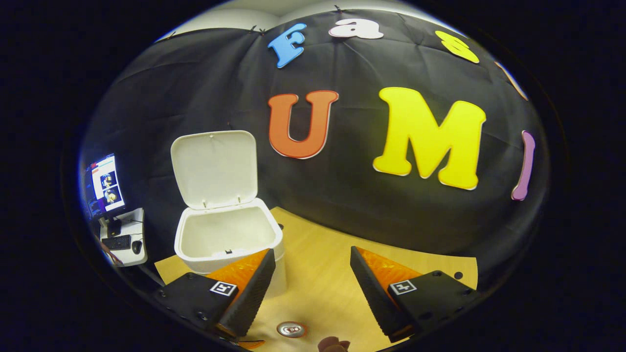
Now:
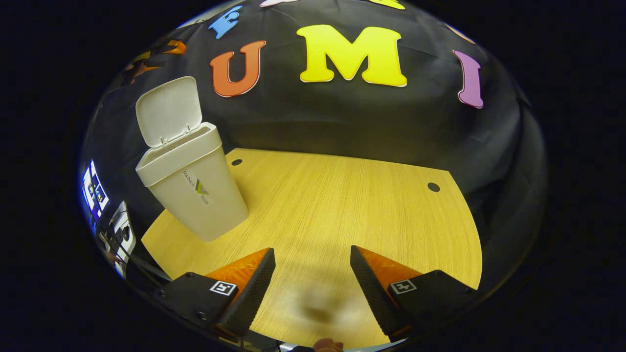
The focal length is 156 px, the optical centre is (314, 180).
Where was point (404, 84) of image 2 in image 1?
[474, 186]
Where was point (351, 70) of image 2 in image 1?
[430, 166]
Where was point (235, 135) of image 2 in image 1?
[282, 198]
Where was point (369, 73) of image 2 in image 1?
[446, 172]
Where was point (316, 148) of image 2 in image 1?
[365, 235]
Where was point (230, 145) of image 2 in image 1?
[272, 202]
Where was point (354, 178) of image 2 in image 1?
hidden
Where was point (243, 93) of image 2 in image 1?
[303, 158]
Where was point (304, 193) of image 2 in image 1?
[346, 288]
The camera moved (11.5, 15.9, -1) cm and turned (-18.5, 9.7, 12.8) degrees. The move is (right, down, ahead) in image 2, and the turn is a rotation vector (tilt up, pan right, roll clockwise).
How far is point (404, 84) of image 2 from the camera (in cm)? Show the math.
Same point in image 1: (474, 186)
Lens distortion: too large to triangulate
Estimated depth ≈ 33.1 cm
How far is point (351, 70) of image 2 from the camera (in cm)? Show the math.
Same point in image 1: (430, 166)
Lens distortion: too large to triangulate
Estimated depth ≈ 35.6 cm
